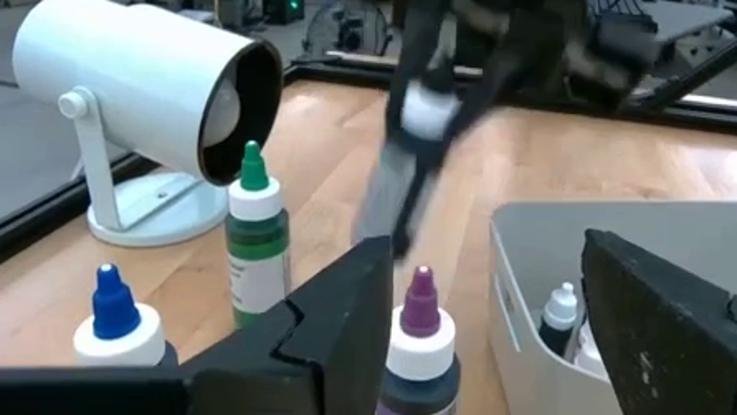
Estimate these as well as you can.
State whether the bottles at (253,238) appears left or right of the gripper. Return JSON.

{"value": "left"}

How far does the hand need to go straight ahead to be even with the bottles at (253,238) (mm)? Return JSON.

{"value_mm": 154}

